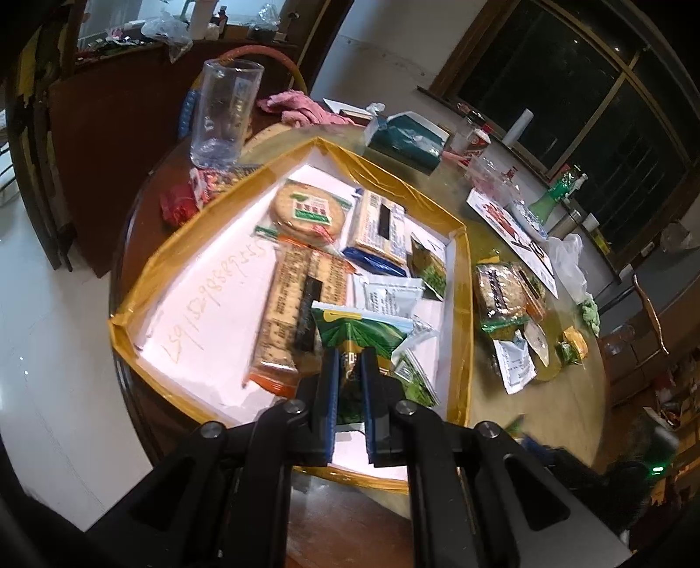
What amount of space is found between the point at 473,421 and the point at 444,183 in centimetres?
51.5

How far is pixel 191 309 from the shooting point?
6.20 inches

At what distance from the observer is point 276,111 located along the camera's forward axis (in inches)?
17.94

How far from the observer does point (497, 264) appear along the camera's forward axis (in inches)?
12.47

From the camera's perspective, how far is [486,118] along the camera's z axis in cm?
123.2

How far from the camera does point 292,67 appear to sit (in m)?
1.03

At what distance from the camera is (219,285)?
0.18 metres

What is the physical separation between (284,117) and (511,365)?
55.7 cm

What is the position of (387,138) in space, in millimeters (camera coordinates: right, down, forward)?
(70, -263, 415)

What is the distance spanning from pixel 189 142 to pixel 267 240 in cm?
27.1

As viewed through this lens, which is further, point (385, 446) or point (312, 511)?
point (312, 511)

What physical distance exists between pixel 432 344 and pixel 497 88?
1716mm

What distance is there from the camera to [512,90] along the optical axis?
1.04m

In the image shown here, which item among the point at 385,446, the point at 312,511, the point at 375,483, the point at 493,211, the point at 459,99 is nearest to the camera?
the point at 385,446

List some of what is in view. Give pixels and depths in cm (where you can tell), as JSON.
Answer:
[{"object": "teal tissue pack", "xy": [406, 140], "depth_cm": 42.0}, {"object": "glass", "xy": [223, 114]}, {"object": "green pea snack pack", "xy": [359, 331], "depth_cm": 13.0}, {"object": "yellow-taped tray", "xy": [461, 315], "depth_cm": 23.0}]

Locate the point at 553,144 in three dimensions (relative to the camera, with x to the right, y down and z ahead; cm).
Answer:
(123.4, -86.5, 108.1)

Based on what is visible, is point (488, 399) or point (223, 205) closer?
point (223, 205)

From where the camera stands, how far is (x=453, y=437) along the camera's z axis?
2.72 inches
